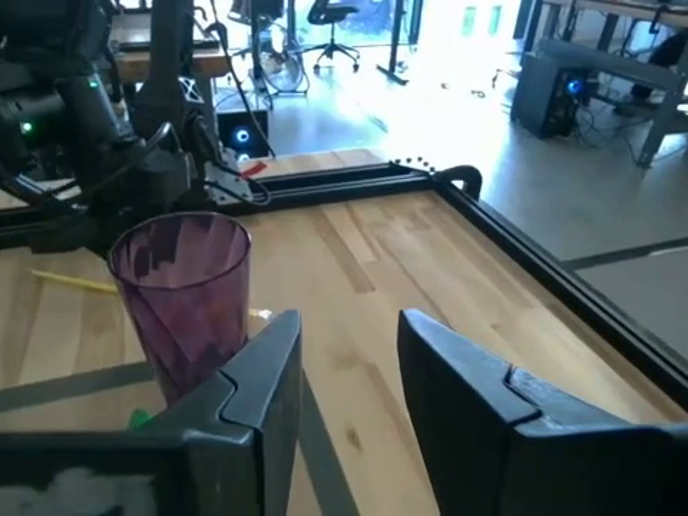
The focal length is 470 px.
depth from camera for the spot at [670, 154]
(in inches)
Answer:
122.8
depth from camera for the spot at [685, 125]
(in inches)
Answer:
114.1
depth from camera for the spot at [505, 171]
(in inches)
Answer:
109.8
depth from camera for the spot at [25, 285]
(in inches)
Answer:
19.3
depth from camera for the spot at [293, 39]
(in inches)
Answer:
156.1
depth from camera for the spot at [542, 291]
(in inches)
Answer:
20.8
